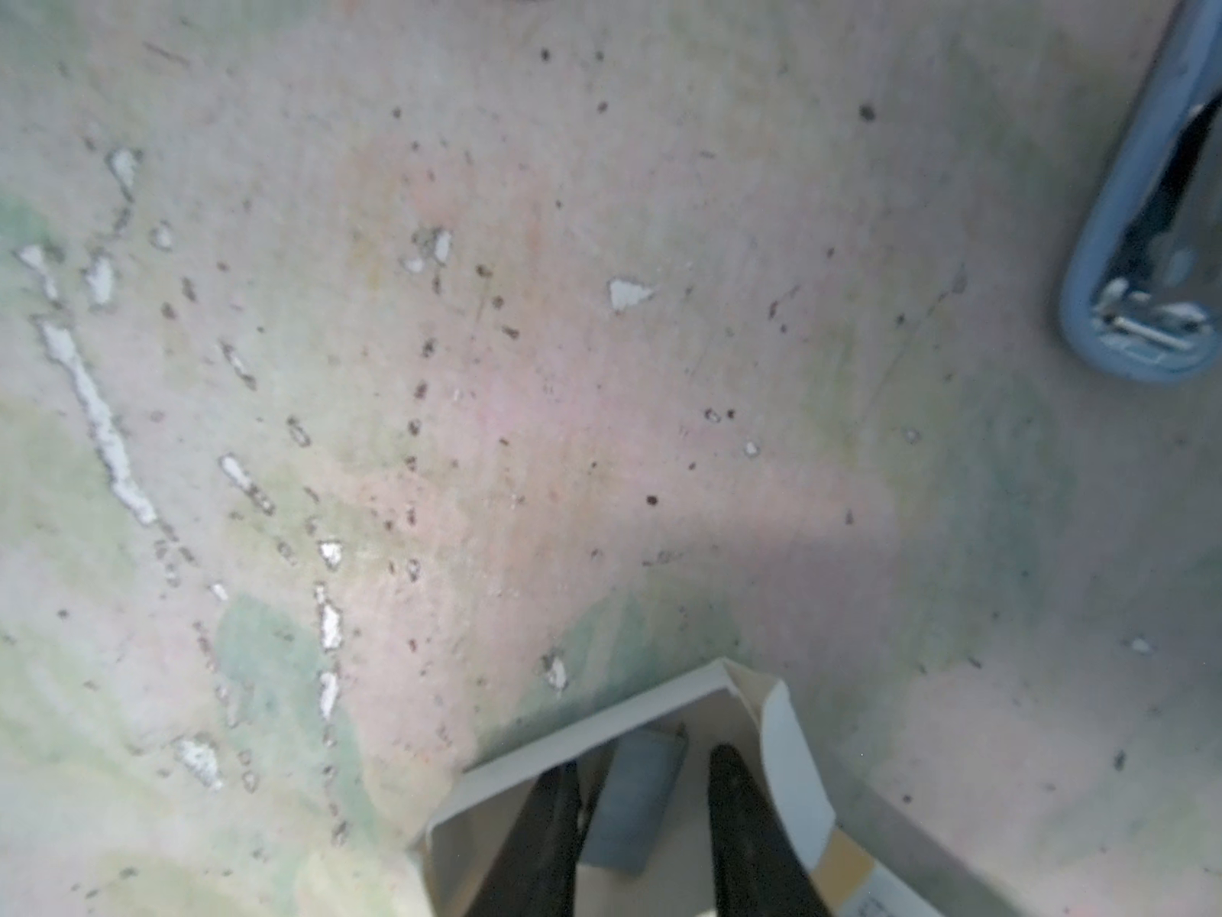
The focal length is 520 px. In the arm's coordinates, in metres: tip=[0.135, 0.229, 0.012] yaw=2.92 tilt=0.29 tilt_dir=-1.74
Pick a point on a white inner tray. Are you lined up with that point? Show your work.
White inner tray: at (610, 727)
Going straight down, the gripper lands at: (630, 776)
Error right in the image ≈ -0.003 m
Error up in the image ≈ 0.010 m
Image right, in the arm's axes = (cos(yaw), sin(yaw)) = (cos(2.92), sin(2.92)) = (-0.976, 0.220)
Image up, in the arm's axes = (-sin(yaw), cos(yaw)) = (-0.220, -0.976)
Move = error right * image right + error up * image up = -0.003 * (-0.976, 0.220) + 0.010 * (-0.220, -0.976) = (0.001, -0.010) m
Goal = tip + move = (0.135, 0.229) + (0.001, -0.010) = (0.136, 0.219) m
Length of the move = sqrt(0.001^2 + (-0.010)^2) = 0.010 m
Lined up (within 0.02 m)? 0.010 < 0.02, so yes
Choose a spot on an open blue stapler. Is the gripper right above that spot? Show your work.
Open blue stapler: at (1154, 325)
Going straight down, the gripper lands at: (630, 776)
Error right in the image ≈ 0.082 m
Error up in the image ≈ 0.075 m
Image right, in the arm's axes = (cos(yaw), sin(yaw)) = (cos(2.92), sin(2.92)) = (-0.976, 0.220)
Image up, in the arm's axes = (-sin(yaw), cos(yaw)) = (-0.220, -0.976)
Move = error right * image right + error up * image up = 0.082 * (-0.976, 0.220) + 0.075 * (-0.220, -0.976) = (-0.097, -0.055) m
Goal = tip + move = (0.135, 0.229) + (-0.097, -0.055) = (0.038, 0.174) m
Length of the move = sqrt((-0.097)^2 + (-0.055)^2) = 0.112 m
Lined up (within 0.02 m)? 0.112 >= 0.02, so no
